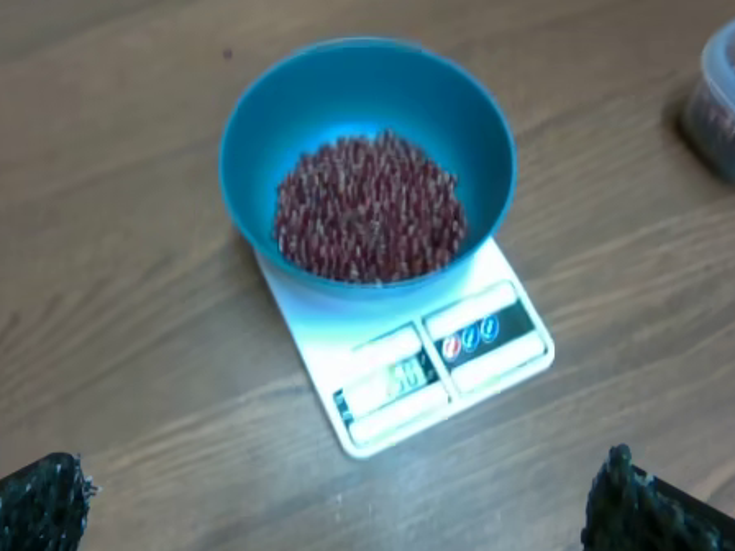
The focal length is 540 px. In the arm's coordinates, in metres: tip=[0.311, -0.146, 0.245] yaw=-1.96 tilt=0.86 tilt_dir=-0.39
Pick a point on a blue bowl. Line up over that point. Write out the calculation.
Blue bowl: pixel (360, 87)
Spot straight below the gripper: (340, 514)
Error right in the image: about 0.011 m
Error up in the image: about 0.262 m
Image right, in the arm's axes = (cos(yaw), sin(yaw)) = (cos(-1.96), sin(-1.96)) = (-0.379, -0.925)
Image up, in the arm's axes = (-sin(yaw), cos(yaw)) = (0.925, -0.379)
Move = error right * image right + error up * image up = 0.011 * (-0.379, -0.925) + 0.262 * (0.925, -0.379) = (0.238, -0.109) m
Goal = tip + move = (0.311, -0.146) + (0.238, -0.109) = (0.549, -0.255) m
Distance to move = sqrt(0.238^2 + (-0.109)^2) = 0.262 m
Lined up to begin with (within 0.02 m)? 0.262 >= 0.02, so no
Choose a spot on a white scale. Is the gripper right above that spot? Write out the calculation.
White scale: pixel (414, 353)
Spot straight below the gripper: (340, 514)
Error right in the image: about 0.047 m
Error up in the image: about 0.097 m
Image right, in the arm's axes = (cos(yaw), sin(yaw)) = (cos(-1.96), sin(-1.96)) = (-0.379, -0.925)
Image up, in the arm's axes = (-sin(yaw), cos(yaw)) = (0.925, -0.379)
Move = error right * image right + error up * image up = 0.047 * (-0.379, -0.925) + 0.097 * (0.925, -0.379) = (0.072, -0.080) m
Goal = tip + move = (0.311, -0.146) + (0.072, -0.080) = (0.383, -0.226) m
Distance to move = sqrt(0.072^2 + (-0.080)^2) = 0.108 m
Lined up (within 0.02 m)? 0.108 >= 0.02, so no
